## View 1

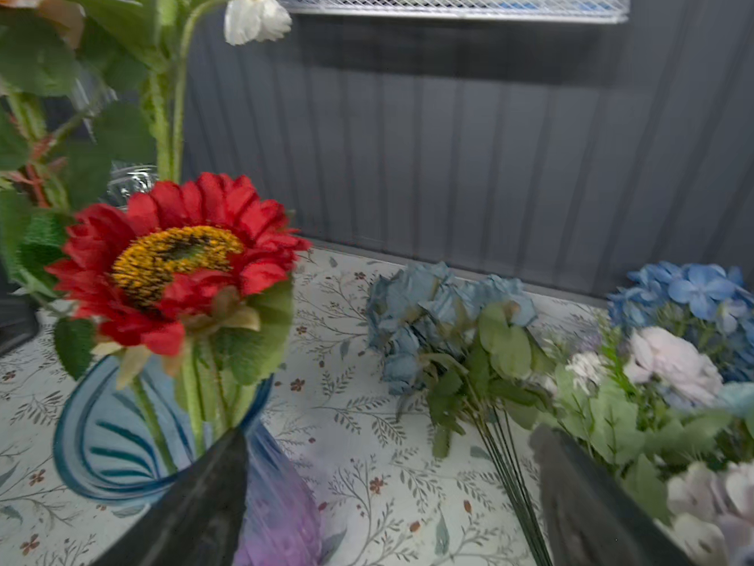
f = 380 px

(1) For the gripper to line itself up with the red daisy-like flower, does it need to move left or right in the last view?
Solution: Left.
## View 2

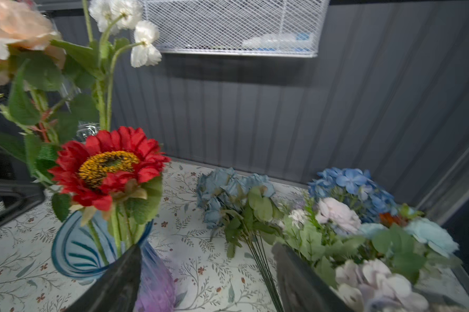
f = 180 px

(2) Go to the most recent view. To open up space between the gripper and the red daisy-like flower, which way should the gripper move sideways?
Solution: Right.
